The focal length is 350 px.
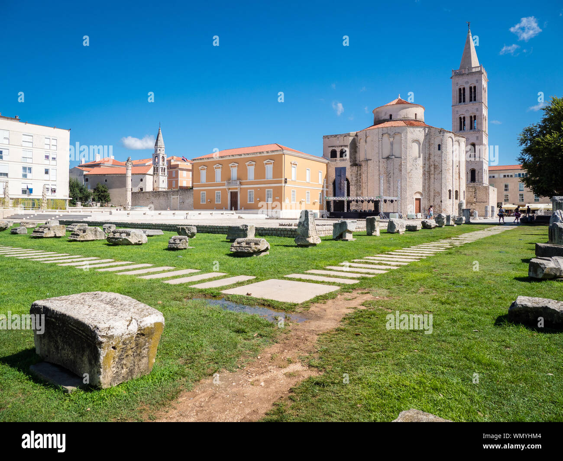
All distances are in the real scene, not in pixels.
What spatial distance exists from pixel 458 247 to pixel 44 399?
488 inches

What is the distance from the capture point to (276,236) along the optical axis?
15.0m

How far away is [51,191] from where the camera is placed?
49469mm

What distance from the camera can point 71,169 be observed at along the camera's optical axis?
7950cm

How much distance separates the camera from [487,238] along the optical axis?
50.9ft

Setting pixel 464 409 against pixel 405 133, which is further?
pixel 405 133

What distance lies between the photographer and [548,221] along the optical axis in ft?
94.6

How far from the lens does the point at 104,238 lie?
14.2 m

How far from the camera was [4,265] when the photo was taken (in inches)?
303

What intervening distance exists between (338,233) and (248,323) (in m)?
10.4

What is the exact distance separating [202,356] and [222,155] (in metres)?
47.1

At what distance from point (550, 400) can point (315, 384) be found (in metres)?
1.58

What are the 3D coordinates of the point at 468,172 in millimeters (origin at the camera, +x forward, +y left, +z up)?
(61906, -33327, 10272)

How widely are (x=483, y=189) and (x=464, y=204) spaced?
13829 millimetres

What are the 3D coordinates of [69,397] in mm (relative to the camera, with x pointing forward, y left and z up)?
(2441, 1488, -1173)

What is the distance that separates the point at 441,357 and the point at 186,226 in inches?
494

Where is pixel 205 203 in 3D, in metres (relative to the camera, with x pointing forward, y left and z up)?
(49.94, 10.93, 3.93)

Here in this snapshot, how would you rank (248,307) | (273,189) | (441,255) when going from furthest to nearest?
(273,189) → (441,255) → (248,307)

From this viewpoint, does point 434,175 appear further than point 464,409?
Yes

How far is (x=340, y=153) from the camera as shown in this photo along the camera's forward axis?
175 ft

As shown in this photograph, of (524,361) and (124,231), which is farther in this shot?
(124,231)

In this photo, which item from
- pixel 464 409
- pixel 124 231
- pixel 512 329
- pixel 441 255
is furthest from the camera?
pixel 124 231

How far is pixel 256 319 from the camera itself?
4266 mm
